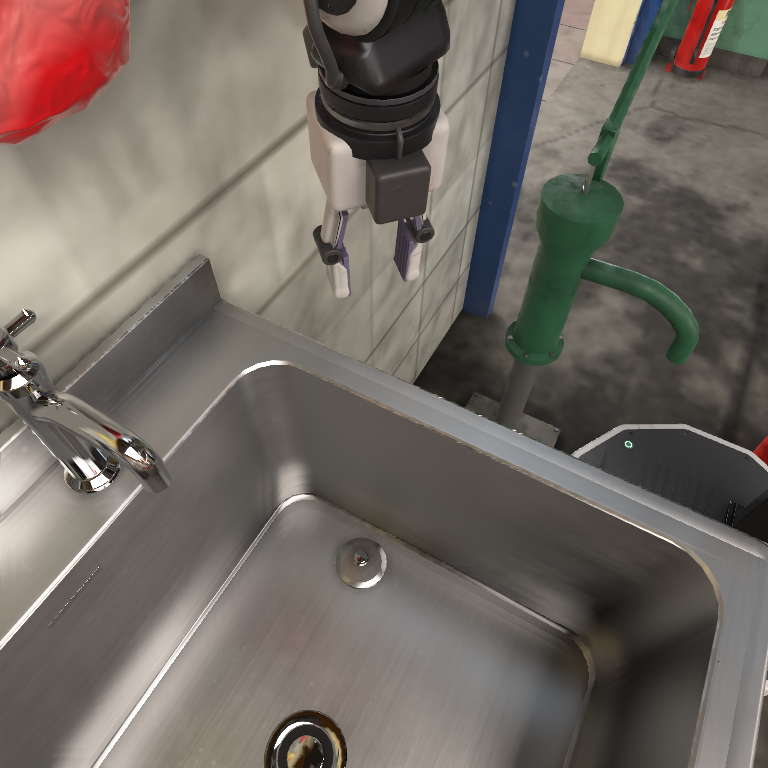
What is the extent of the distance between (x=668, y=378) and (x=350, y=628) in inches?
54.46

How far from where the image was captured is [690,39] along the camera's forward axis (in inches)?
105.94

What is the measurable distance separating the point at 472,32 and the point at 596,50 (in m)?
2.260

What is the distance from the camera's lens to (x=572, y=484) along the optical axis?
0.533m

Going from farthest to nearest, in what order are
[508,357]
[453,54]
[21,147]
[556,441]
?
[508,357] → [556,441] → [453,54] → [21,147]

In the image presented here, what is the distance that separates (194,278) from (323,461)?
0.275 meters

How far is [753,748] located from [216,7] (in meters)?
0.723

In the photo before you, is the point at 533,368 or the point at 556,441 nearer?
the point at 533,368

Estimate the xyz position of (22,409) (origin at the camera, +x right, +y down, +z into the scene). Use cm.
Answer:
(-26.4, 1.9, 42.6)

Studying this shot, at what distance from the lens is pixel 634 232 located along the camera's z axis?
213.0 cm

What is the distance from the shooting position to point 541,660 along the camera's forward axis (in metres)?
0.706

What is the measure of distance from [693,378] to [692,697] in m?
1.482

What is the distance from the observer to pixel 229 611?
2.412 feet

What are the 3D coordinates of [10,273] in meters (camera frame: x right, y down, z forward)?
(-0.283, -0.084, 0.442)

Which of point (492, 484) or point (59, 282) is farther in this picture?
point (492, 484)

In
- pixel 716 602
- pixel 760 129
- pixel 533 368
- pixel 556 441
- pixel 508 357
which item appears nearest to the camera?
pixel 716 602

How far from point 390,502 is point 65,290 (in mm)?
428

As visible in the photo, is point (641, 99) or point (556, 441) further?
point (641, 99)

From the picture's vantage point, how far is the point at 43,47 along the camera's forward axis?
0.291 metres

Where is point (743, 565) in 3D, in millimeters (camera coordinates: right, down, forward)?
(302, 153, 490)

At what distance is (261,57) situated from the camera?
1.932 feet

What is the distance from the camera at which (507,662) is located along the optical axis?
2.310ft

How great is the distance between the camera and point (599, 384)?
1720 mm
